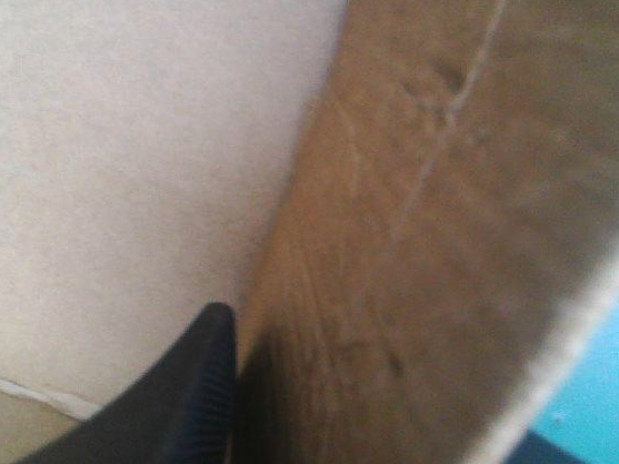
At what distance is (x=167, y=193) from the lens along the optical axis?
149mm

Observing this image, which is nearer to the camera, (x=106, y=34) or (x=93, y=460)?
(x=93, y=460)

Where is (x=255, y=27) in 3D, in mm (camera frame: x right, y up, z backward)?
(-14, 52, -135)

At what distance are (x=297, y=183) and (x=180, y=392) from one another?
6.9 centimetres

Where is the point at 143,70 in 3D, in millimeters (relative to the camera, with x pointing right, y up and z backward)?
(-43, 42, -139)

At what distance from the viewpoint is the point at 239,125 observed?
0.143m

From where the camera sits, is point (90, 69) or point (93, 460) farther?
point (90, 69)

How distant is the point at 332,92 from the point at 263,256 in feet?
0.158

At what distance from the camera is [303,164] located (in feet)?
0.455

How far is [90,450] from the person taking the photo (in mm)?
68

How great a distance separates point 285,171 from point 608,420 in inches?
4.73

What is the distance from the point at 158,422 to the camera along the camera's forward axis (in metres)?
0.076

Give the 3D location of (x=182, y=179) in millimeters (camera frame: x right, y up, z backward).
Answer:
(-34, 14, -148)

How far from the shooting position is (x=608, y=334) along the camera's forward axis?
0.523ft

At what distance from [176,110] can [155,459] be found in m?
0.095

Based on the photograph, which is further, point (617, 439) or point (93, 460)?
point (617, 439)

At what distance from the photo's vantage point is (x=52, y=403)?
17.0cm

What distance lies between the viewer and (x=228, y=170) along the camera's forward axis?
0.147 meters

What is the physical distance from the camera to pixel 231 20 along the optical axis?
13.5 cm

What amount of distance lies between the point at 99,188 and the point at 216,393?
72 millimetres

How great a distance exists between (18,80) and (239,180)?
63 millimetres
